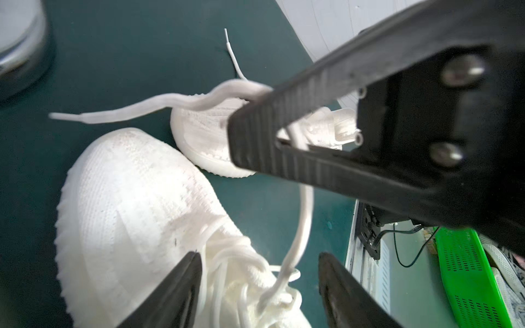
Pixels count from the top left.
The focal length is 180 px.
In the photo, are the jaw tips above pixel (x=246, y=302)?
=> yes
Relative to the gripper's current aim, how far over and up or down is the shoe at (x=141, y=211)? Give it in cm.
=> left 6.7 cm, up 1.6 cm
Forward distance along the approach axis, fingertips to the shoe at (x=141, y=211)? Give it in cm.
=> 1.8 cm
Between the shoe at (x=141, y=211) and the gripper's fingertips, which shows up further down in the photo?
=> the gripper's fingertips
